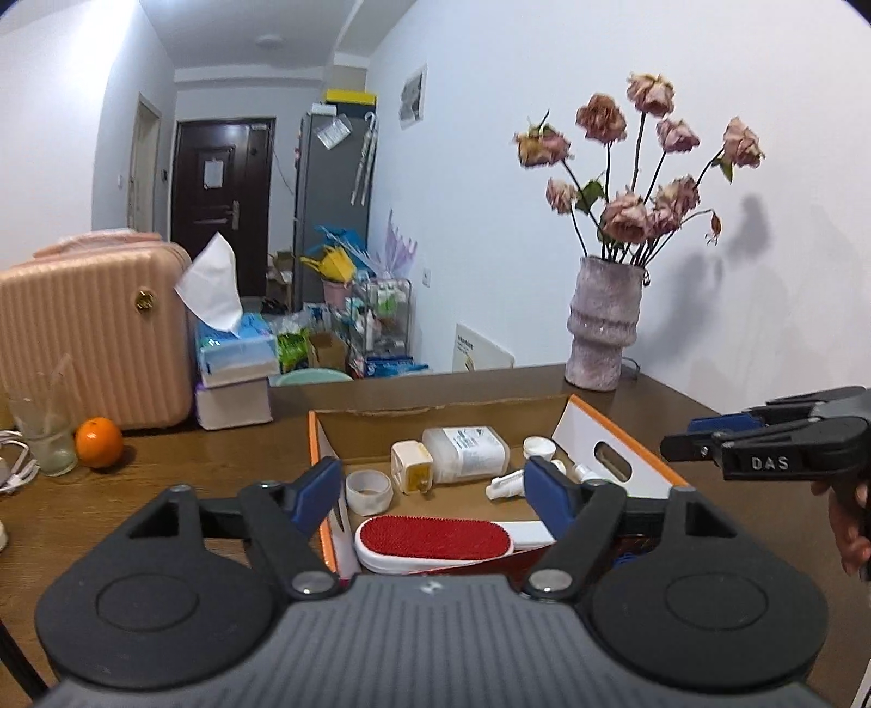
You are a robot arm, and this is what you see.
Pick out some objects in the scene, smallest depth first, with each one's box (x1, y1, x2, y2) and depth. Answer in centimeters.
red lint brush: [354, 516, 553, 575]; 29.9 cm
orange fruit: [75, 417, 124, 468]; 33.6 cm
white tape roll: [346, 470, 393, 516]; 38.3 cm
clear plastic bottle: [422, 426, 510, 484]; 41.5 cm
dried pink rose: [723, 117, 765, 168]; 41.8 cm
dried pink rose: [657, 118, 700, 153]; 42.4 cm
dried pink rose: [627, 73, 674, 118]; 42.4 cm
dried pink rose: [513, 125, 571, 168]; 43.4 cm
blue tissue pack: [197, 313, 279, 388]; 44.6 cm
dried pink rose: [576, 93, 627, 144]; 44.6 cm
dried pink rose: [602, 191, 651, 244]; 46.4 cm
cardboard storage box: [309, 395, 685, 578]; 47.9 cm
dried pink rose: [654, 175, 700, 219]; 50.4 cm
dried pink rose: [649, 206, 681, 237]; 52.3 cm
dried pink rose: [545, 178, 578, 215]; 64.3 cm
gray ceramic vase: [565, 257, 644, 392]; 66.1 cm
cardboard storage box: [308, 332, 347, 372]; 229.8 cm

